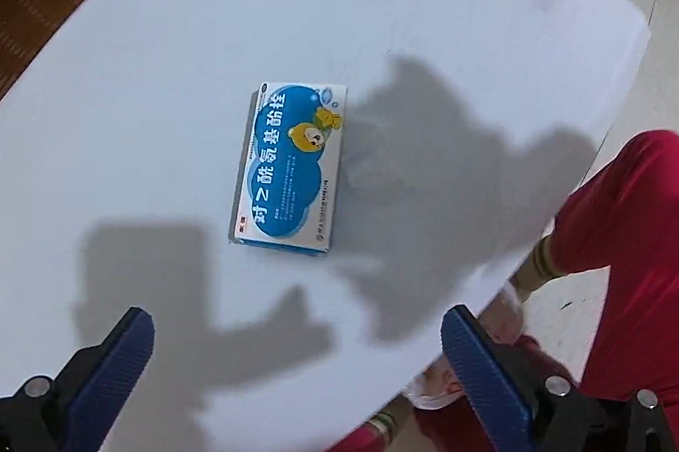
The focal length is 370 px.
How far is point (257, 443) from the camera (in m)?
0.223
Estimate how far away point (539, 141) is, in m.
0.228
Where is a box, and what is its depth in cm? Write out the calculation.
Pixel: (291, 159)
Edges: (279, 248), (302, 83)
Size in the image = √((302 - 279)² + (248 - 83)²) = 167 px
Real size ≈ 11.0 cm
Depth = focal length · real size / size in the image = 370 · 11.0 / 167 = 24.4 cm
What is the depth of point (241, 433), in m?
0.226
